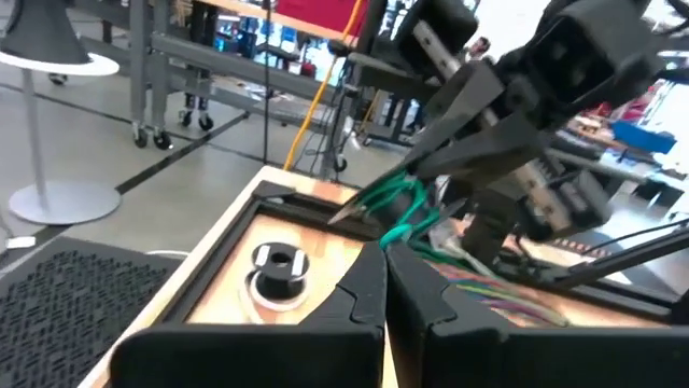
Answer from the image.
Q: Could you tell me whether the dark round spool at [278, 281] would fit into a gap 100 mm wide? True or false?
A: True.
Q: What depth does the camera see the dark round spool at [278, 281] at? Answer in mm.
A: 408
